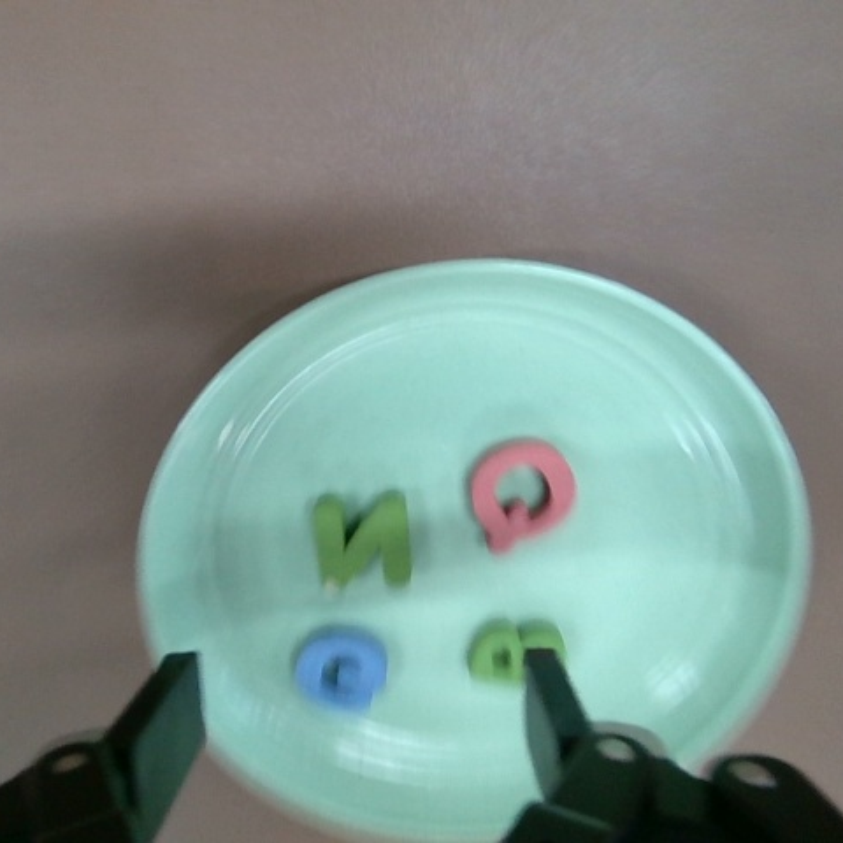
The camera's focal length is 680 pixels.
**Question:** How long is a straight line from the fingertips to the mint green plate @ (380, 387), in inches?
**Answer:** Around 3.2in.

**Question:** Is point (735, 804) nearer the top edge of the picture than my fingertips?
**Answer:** No.

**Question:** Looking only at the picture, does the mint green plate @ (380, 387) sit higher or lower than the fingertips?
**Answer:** Higher.

